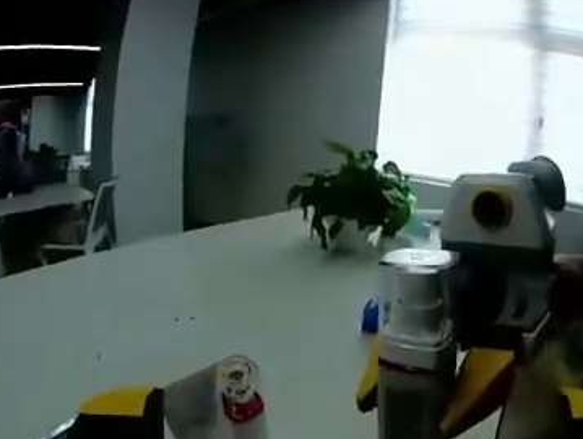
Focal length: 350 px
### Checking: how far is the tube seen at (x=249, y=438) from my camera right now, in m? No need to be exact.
0.28m

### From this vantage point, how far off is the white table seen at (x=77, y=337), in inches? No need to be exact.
22in

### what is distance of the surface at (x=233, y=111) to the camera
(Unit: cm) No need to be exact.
350cm

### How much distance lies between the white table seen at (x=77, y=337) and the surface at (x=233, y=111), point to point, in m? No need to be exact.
3.25m

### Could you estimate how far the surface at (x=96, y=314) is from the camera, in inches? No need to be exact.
26in

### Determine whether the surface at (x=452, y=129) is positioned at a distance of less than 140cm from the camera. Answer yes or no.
no

